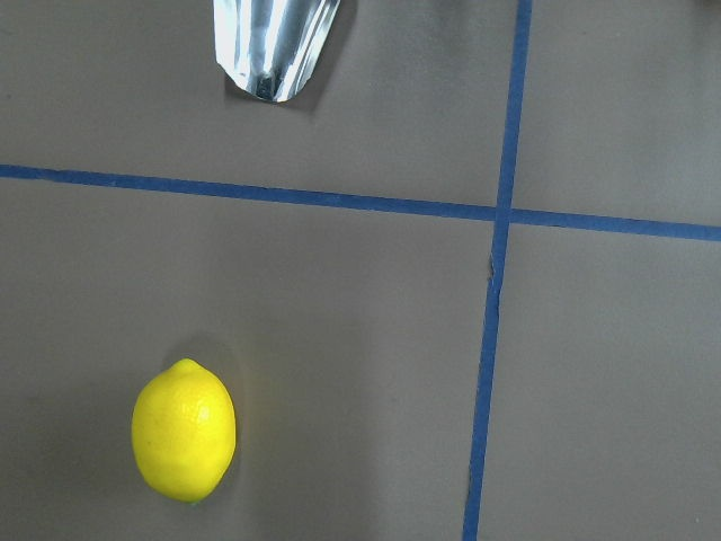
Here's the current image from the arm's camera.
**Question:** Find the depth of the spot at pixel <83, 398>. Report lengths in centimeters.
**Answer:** Approximately 39.2 centimeters.

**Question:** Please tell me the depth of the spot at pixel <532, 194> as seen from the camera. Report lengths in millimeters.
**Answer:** Somewhere near 364 millimeters.

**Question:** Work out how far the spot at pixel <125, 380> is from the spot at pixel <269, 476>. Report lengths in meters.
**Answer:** It's about 0.129 meters.

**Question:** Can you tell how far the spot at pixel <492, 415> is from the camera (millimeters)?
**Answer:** Somewhere near 365 millimeters.

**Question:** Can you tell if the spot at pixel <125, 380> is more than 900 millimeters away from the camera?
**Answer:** No

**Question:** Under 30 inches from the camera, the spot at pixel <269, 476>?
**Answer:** Yes

